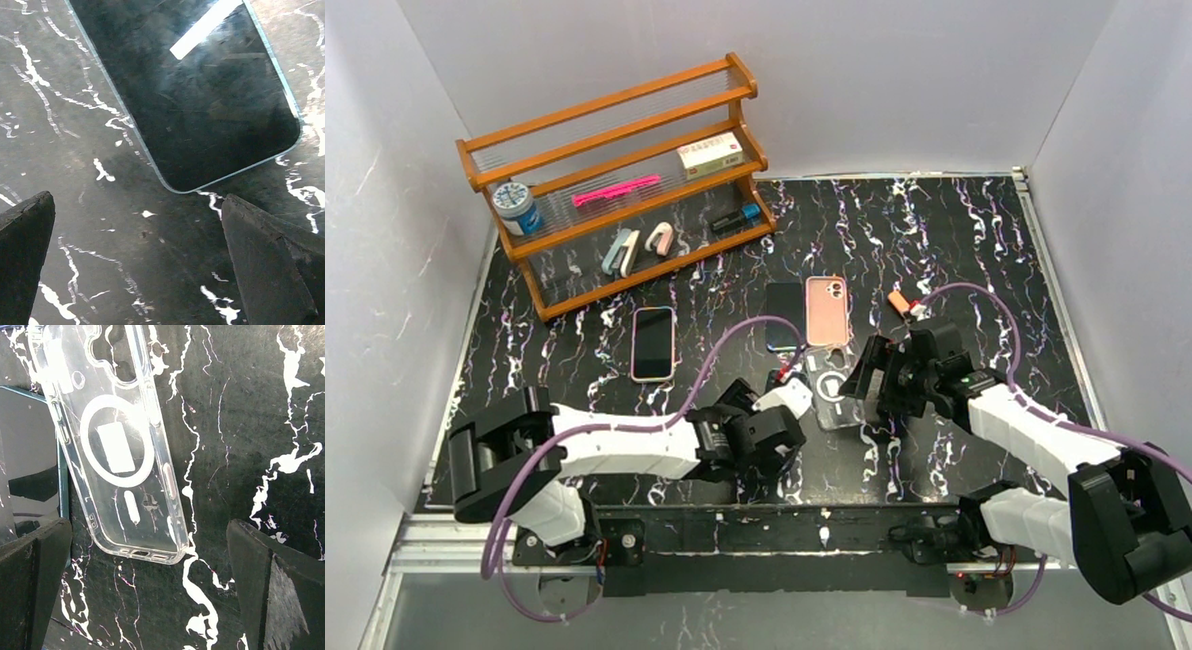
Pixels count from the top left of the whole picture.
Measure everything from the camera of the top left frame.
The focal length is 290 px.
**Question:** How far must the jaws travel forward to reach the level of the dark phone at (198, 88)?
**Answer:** 3.8 cm

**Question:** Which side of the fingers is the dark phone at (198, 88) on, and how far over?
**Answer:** right: 3.0 cm

